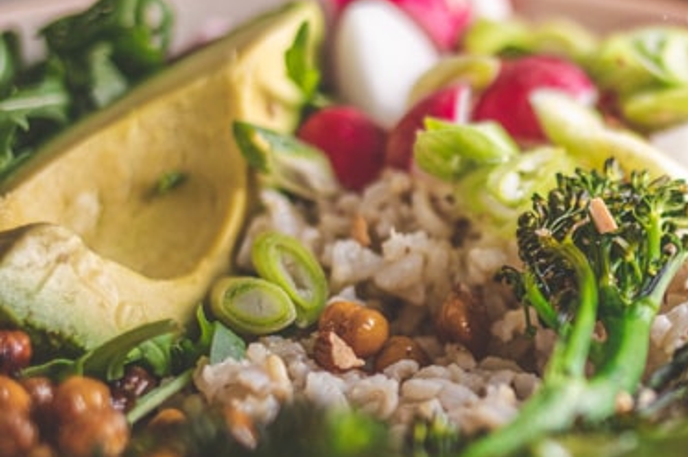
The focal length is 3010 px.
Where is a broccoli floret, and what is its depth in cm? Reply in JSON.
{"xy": [596, 290], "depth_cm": 49.8}
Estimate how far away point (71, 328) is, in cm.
51.8
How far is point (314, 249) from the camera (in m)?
0.545
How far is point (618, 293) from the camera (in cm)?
49.7
